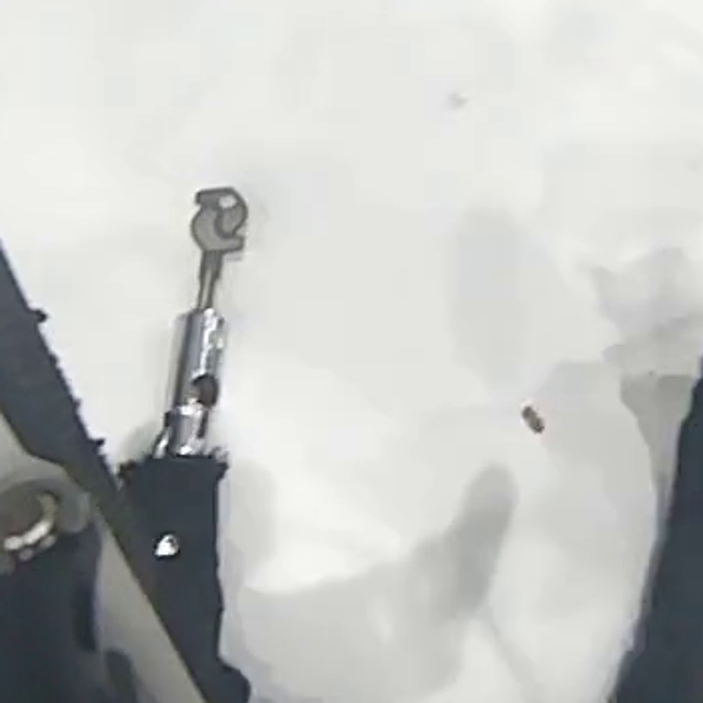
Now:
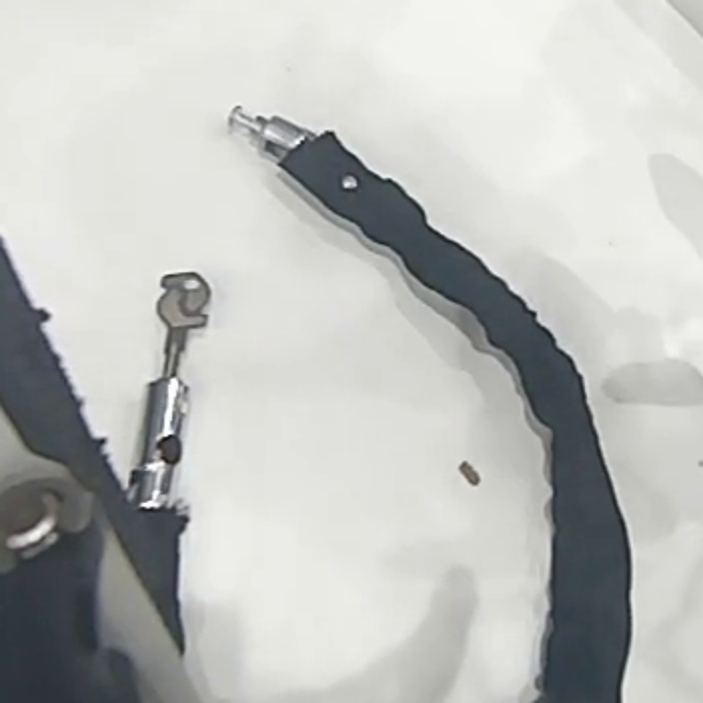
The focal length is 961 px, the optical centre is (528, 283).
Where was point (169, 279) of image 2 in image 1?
[203, 196]
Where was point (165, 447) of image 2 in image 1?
[200, 387]
